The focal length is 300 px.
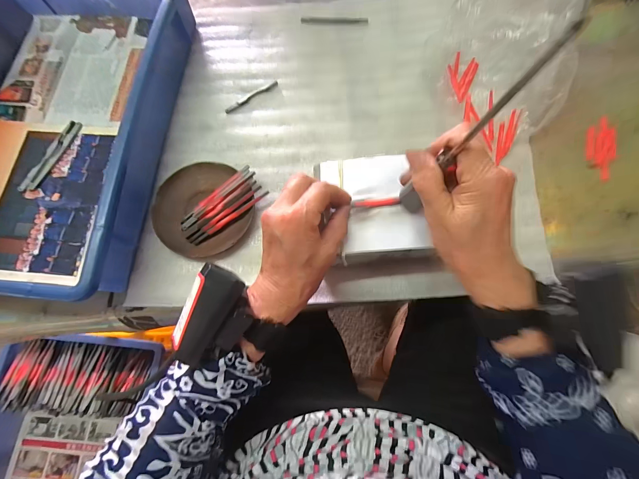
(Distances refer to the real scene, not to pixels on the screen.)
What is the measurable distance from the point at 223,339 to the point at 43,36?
0.554m

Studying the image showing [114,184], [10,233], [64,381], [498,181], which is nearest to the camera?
[498,181]

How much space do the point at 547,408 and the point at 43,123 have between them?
627 millimetres

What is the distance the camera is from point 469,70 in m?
0.393

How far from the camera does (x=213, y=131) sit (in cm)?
38.7

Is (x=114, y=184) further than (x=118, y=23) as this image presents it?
No

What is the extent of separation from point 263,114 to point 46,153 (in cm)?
27.9

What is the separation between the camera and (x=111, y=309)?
0.335 meters

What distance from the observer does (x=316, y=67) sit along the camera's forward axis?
0.412 m

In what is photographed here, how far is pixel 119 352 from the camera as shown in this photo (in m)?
0.534

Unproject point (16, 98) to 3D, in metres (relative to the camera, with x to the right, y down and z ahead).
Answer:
(-0.419, -0.195, 0.413)

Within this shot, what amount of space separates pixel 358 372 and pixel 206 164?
27.34 inches

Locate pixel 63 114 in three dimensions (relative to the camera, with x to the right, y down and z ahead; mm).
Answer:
(-343, -168, 399)

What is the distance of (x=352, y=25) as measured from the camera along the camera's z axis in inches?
16.79

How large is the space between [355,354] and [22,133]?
0.806 metres

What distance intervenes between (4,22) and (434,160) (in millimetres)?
612

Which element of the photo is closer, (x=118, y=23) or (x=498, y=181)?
(x=498, y=181)

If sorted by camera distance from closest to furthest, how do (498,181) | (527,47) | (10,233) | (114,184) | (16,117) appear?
(498,181), (114,184), (527,47), (10,233), (16,117)

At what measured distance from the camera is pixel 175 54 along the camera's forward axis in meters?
0.382

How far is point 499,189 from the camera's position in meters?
0.198

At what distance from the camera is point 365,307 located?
34.07 inches

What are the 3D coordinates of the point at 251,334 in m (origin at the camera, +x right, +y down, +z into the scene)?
(-0.053, 0.074, 0.232)

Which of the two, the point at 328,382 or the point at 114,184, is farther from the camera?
the point at 328,382
